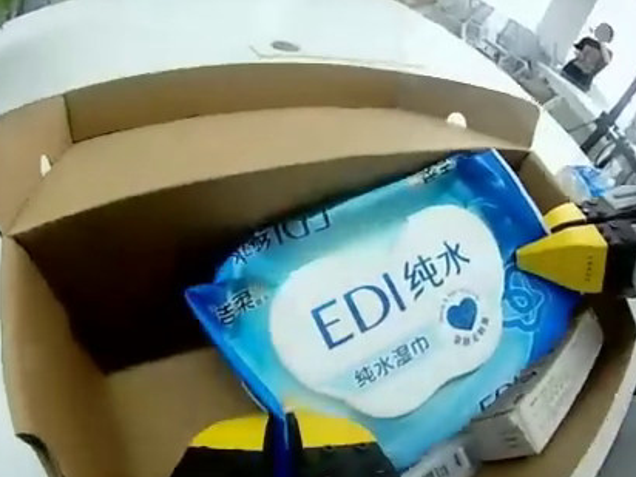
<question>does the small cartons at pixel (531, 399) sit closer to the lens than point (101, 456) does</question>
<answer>No</answer>
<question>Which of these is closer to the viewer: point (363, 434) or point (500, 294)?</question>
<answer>Point (363, 434)</answer>
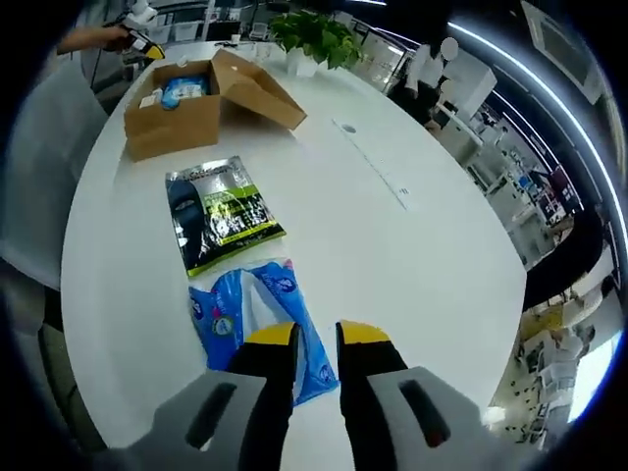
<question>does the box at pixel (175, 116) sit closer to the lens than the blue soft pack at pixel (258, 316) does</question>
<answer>No</answer>
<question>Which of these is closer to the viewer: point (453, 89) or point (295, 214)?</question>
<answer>Point (295, 214)</answer>
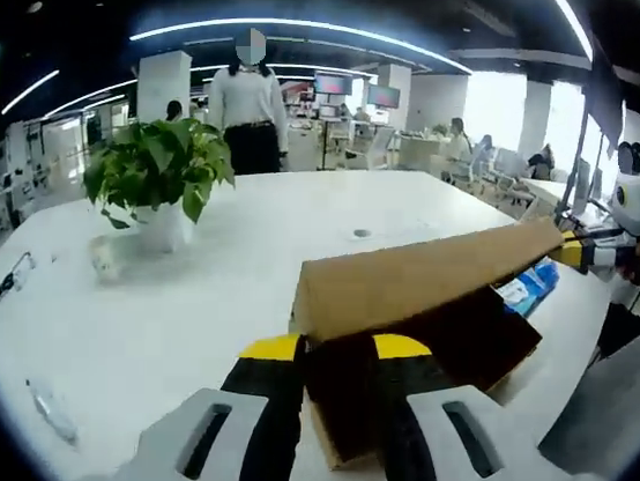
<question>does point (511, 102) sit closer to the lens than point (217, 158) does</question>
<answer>No</answer>
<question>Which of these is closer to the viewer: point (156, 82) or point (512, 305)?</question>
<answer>Point (512, 305)</answer>
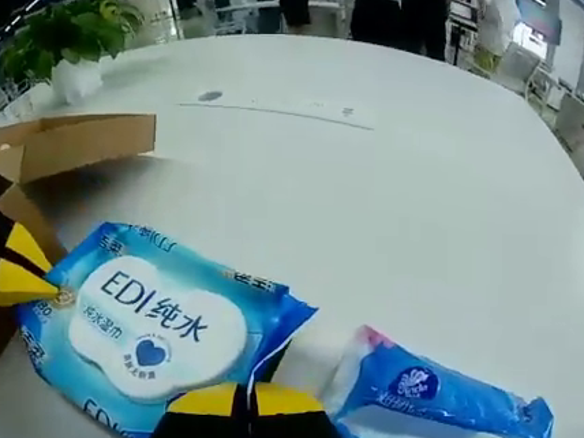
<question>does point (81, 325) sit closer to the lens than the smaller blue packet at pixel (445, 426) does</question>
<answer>No</answer>
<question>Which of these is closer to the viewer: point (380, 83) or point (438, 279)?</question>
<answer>Point (438, 279)</answer>
